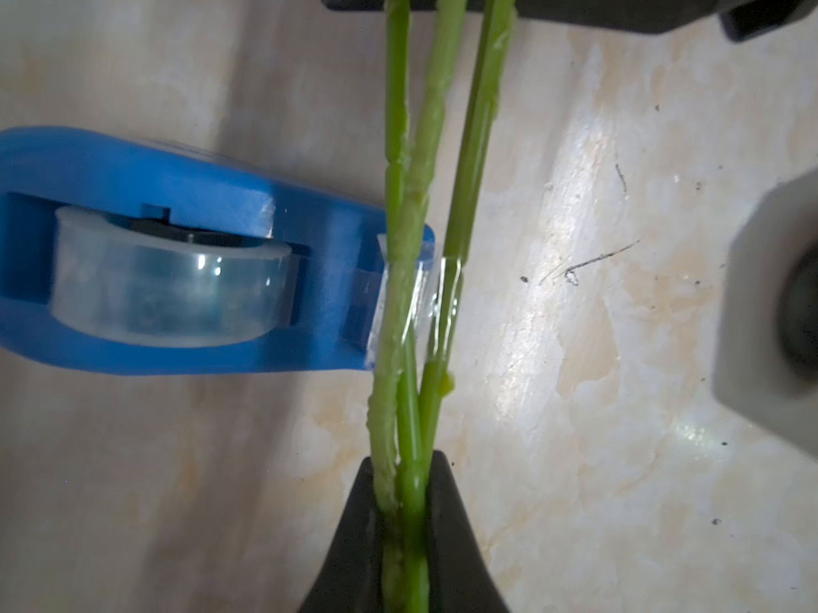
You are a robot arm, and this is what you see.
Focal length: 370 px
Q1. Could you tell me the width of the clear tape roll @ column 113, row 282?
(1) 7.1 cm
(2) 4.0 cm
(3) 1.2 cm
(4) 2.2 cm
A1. (4)

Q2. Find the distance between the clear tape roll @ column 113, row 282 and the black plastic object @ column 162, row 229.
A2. 1.5 cm.

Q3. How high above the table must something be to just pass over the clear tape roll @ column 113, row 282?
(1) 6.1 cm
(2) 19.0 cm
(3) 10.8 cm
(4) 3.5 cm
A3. (1)

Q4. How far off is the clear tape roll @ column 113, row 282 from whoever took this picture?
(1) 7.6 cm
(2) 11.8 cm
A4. (1)

